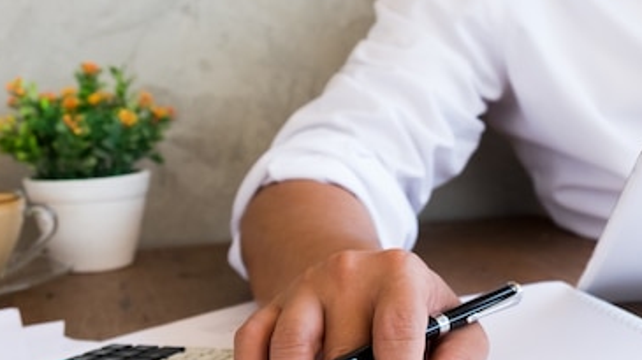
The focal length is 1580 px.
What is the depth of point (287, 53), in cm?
143.8
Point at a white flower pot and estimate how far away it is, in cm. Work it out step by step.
Pixel: (94, 218)
Edge pixels: (29, 199), (141, 223)
Size in the image = √((141 − 29)² + (223 − 199)²) = 115 px
Actual size ≈ 9.2 cm
Depth = focal length × actual size ÷ size in the image = 1580 × 9.2 ÷ 115 = 126.4 cm
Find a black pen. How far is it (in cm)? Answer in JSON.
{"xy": [431, 332], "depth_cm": 80.1}
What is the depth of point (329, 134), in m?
1.17
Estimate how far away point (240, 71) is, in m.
1.43
